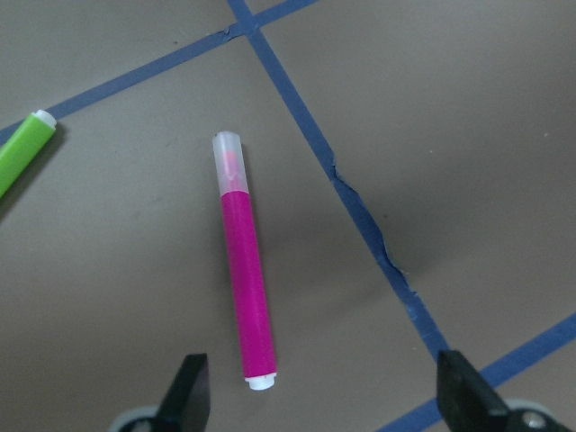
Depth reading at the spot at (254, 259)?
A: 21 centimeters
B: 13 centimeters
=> A
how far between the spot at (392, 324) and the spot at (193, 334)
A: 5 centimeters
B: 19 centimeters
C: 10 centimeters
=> C
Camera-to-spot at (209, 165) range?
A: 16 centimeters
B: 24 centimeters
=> B
